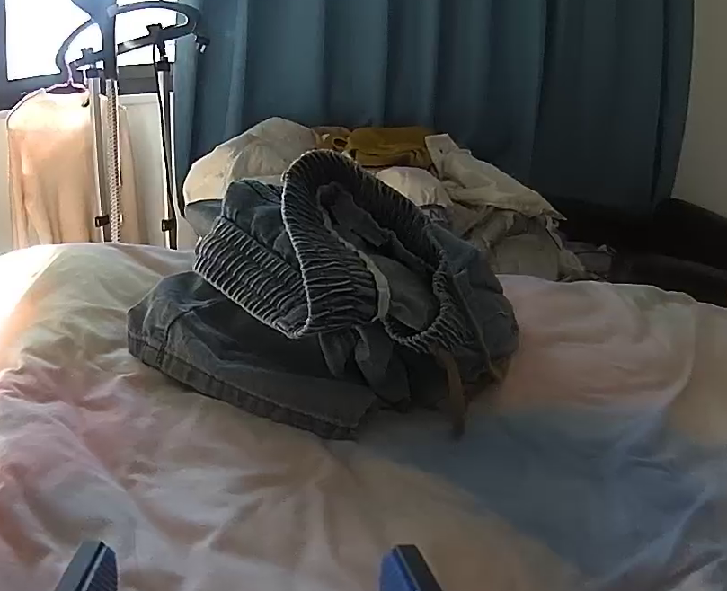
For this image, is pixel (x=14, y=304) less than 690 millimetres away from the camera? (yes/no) yes
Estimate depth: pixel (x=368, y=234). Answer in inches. Approximately 18.7 inches.
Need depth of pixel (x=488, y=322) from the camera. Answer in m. Roughly 0.509 metres from the viewpoint.
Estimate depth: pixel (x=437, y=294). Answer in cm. Roughly 40.6 centimetres.
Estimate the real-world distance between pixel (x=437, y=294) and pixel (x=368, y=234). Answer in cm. About 9.8 centimetres, straight-line.
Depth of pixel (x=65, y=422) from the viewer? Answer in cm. The depth is 34.5 centimetres.
